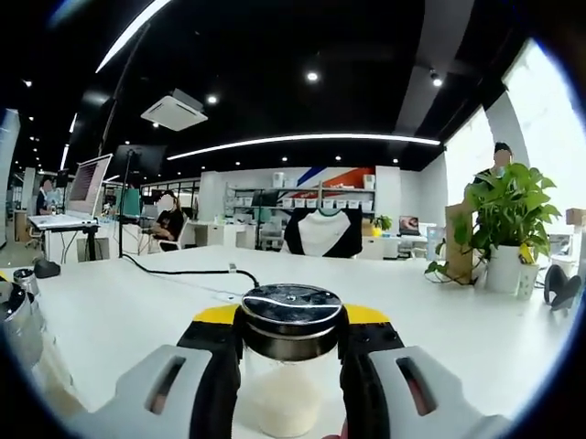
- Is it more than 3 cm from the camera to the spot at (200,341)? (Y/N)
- Y
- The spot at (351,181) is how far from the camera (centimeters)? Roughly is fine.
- About 485 cm
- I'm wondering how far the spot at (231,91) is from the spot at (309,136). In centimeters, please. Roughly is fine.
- About 170 cm
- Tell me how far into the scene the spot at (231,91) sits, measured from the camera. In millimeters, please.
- About 2515 mm
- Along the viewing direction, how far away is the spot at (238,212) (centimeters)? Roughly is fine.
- About 535 cm
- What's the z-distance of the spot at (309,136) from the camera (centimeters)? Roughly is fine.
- About 349 cm
